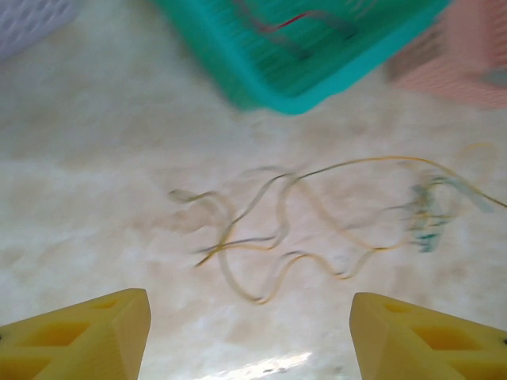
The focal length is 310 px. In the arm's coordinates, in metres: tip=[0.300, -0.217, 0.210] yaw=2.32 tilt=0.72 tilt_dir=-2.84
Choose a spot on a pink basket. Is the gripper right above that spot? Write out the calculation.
Pink basket: at (447, 62)
Going straight down, the gripper lands at: (169, 269)
Offset right in the picture ≈ 0.264 m
Offset up in the picture ≈ 0.212 m
Picture right, in the arm's axes = (cos(yaw), sin(yaw)) = (cos(2.32), sin(2.32)) = (-0.681, 0.732)
Picture up, in the arm's axes = (-sin(yaw), cos(yaw)) = (-0.732, -0.681)
Move = offset right × picture right + offset up × picture up = 0.264 × (-0.681, 0.732) + 0.212 × (-0.732, -0.681) = (-0.335, 0.049) m
New position = tip + move = (0.300, -0.217) + (-0.335, 0.049) = (-0.035, -0.168) m
Distance to move = √((-0.335)² + 0.049²) = 0.339 m
Lined up (within 0.02 m)? 0.339 ≥ 0.02, so no
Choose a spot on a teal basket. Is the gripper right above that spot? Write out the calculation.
Teal basket: at (238, 70)
Going straight down, the gripper lands at: (169, 269)
Offset right in the picture ≈ 0.025 m
Offset up in the picture ≈ 0.134 m
Picture right, in the arm's axes = (cos(yaw), sin(yaw)) = (cos(2.32), sin(2.32)) = (-0.681, 0.732)
Picture up, in the arm's axes = (-sin(yaw), cos(yaw)) = (-0.732, -0.681)
Move = offset right × picture right + offset up × picture up = 0.025 × (-0.681, 0.732) + 0.134 × (-0.732, -0.681) = (-0.115, -0.073) m
New position = tip + move = (0.300, -0.217) + (-0.115, -0.073) = (0.185, -0.290) m
Distance to move = √((-0.115)² + (-0.073)²) = 0.136 m
Lined up (within 0.02 m)? 0.136 ≥ 0.02, so no
